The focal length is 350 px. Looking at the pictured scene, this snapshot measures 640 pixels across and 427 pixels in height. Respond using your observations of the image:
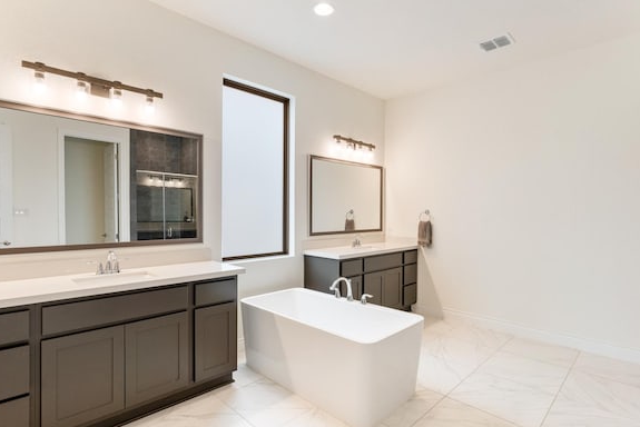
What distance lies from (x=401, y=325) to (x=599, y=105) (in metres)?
2.83

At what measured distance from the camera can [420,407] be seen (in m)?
2.35

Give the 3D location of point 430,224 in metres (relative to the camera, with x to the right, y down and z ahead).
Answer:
(1.40, 0.13, 4.40)

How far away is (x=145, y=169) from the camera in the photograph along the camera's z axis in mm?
2707

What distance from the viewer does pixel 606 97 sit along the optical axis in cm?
317

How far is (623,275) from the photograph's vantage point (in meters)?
3.11

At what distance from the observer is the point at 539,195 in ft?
11.7

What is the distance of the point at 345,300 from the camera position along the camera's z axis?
2.95m

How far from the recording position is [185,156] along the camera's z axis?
9.56 ft

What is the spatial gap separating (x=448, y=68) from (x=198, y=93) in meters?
2.62

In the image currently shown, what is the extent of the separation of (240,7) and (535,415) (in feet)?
11.8

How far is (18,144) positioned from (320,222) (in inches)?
105

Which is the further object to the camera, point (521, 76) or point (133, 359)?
point (521, 76)

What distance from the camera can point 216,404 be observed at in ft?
7.91

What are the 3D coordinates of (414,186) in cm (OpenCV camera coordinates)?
(126, -36, 459)

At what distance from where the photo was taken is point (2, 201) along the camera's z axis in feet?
7.00

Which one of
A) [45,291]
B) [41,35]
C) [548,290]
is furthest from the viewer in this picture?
[548,290]

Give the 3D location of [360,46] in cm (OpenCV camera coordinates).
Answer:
(38, -159, 331)

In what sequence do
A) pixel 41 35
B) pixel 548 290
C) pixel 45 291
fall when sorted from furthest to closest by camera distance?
pixel 548 290
pixel 41 35
pixel 45 291

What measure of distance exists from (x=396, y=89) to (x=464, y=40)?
53.1 inches

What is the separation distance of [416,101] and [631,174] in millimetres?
2401

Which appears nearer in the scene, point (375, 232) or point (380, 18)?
point (380, 18)
